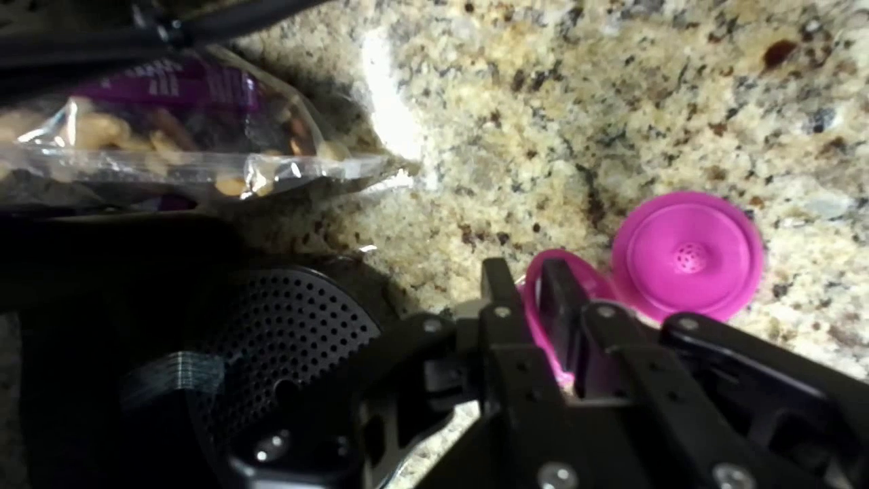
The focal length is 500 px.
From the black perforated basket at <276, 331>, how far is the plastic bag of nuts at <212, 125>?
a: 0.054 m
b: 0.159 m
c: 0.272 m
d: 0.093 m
d
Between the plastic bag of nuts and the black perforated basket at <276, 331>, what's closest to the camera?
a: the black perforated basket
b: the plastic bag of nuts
b
